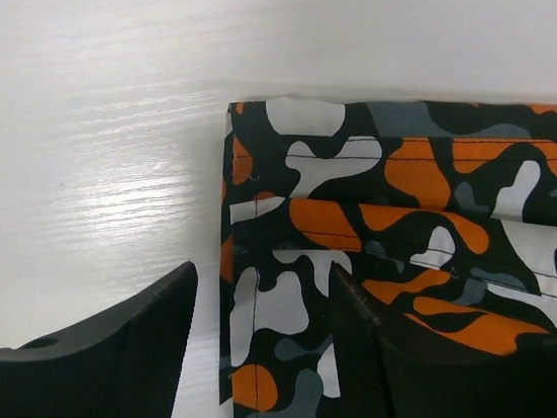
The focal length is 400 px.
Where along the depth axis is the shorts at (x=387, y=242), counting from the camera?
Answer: It's about 15.5 centimetres away.
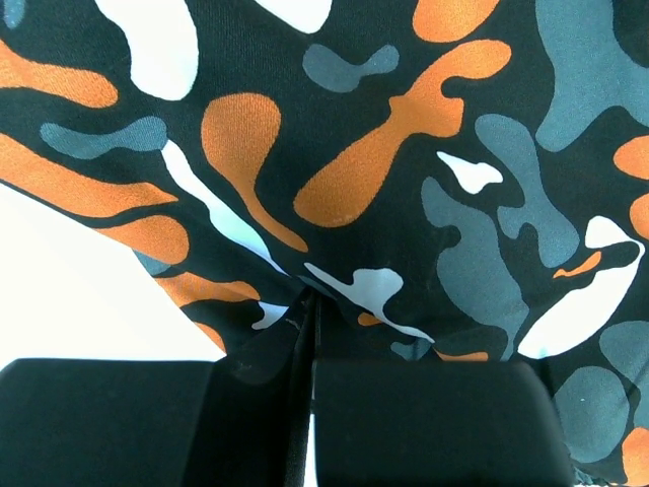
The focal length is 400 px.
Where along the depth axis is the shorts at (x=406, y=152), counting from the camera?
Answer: It's about 10.1 centimetres away.
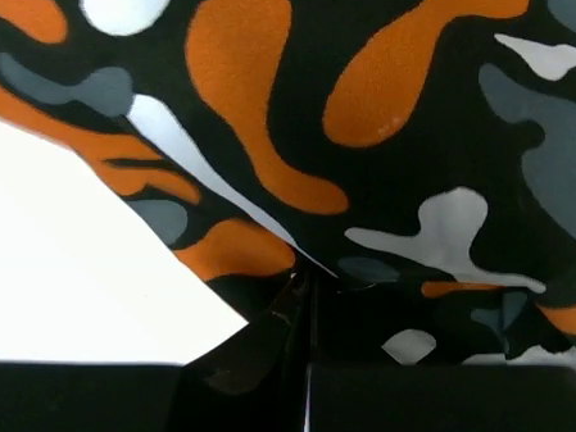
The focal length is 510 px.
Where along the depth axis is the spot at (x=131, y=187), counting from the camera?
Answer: It's about 13.3 centimetres away.
